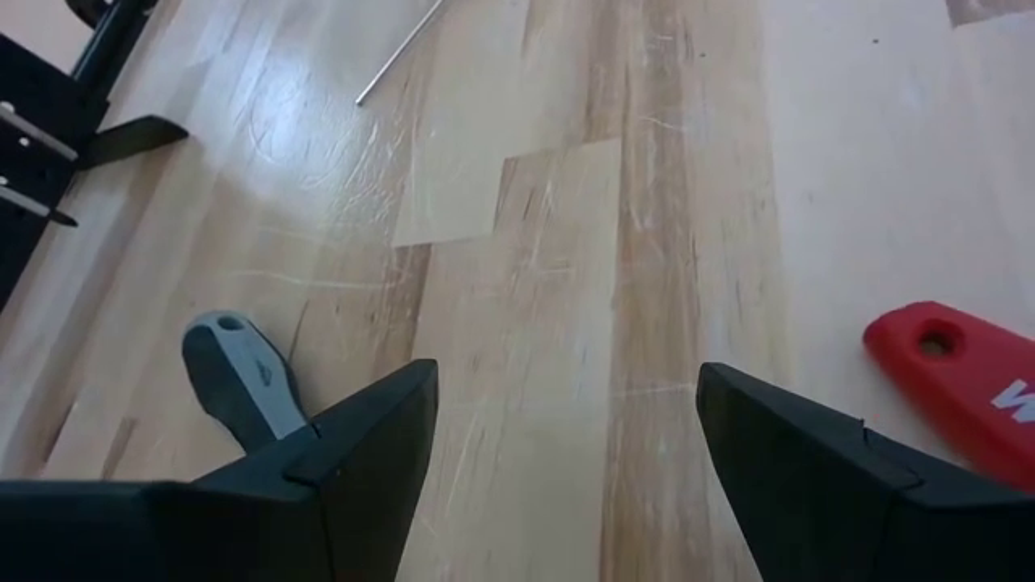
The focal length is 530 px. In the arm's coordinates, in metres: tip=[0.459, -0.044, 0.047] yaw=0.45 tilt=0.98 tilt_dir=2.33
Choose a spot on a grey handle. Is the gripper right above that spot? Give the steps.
Grey handle: pixel (245, 380)
Spot straight below the gripper: (620, 439)
Gap right in the picture ~ -0.115 m
Gap up in the picture ~ 0.027 m
Picture right, in the arm's axes = (cos(yaw), sin(yaw)) = (cos(0.45), sin(0.45)) = (0.900, 0.435)
Picture up, in the arm's axes = (-sin(yaw), cos(yaw)) = (-0.435, 0.900)
Move = gap right * picture right + gap up * picture up = -0.115 * (0.900, 0.435) + 0.027 * (-0.435, 0.900) = (-0.115, -0.026) m
Goal = tip + move = (0.459, -0.044) + (-0.115, -0.026) = (0.344, -0.070) m
Distance to move = sqrt((-0.115)**2 + (-0.026)**2) = 0.118 m
Lined up (within 0.02 m)? 0.118 >= 0.02, so no
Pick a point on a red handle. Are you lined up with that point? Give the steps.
Red handle: pixel (954, 380)
Spot straight below the gripper: (620, 439)
Gap right in the picture ~ 0.072 m
Gap up in the picture ~ 0.000 m
Picture right, in the arm's axes = (cos(yaw), sin(yaw)) = (cos(0.45), sin(0.45)) = (0.900, 0.435)
Picture up, in the arm's axes = (-sin(yaw), cos(yaw)) = (-0.435, 0.900)
Move = gap right * picture right + gap up * picture up = 0.072 * (0.900, 0.435) + 0.000 * (-0.435, 0.900) = (0.065, 0.031) m
Goal = tip + move = (0.459, -0.044) + (0.065, 0.031) = (0.524, -0.013) m
Distance to move = sqrt(0.065**2 + 0.031**2) = 0.072 m
Lined up (within 0.02 m)? 0.072 >= 0.02, so no
